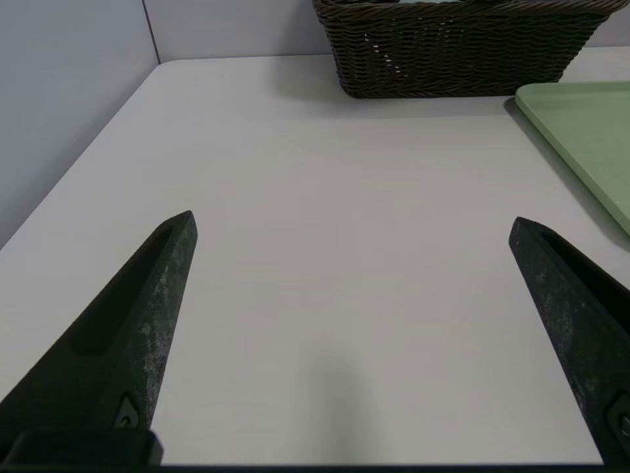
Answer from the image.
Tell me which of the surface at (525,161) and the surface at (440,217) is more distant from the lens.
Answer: As for the surface at (525,161) and the surface at (440,217), the farther away is the surface at (525,161).
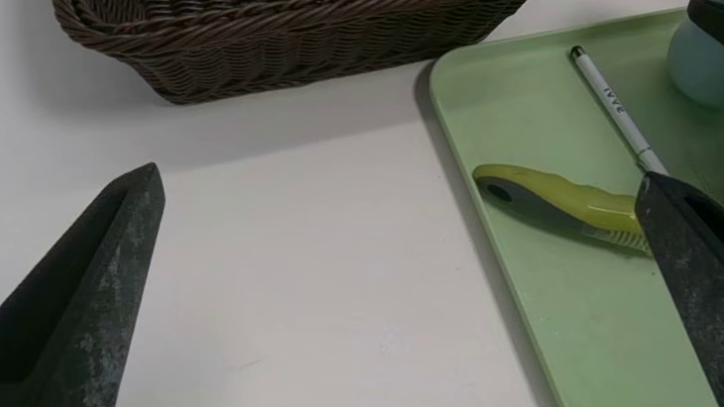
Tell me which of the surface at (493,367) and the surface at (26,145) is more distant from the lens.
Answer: As for the surface at (493,367) and the surface at (26,145), the farther away is the surface at (26,145).
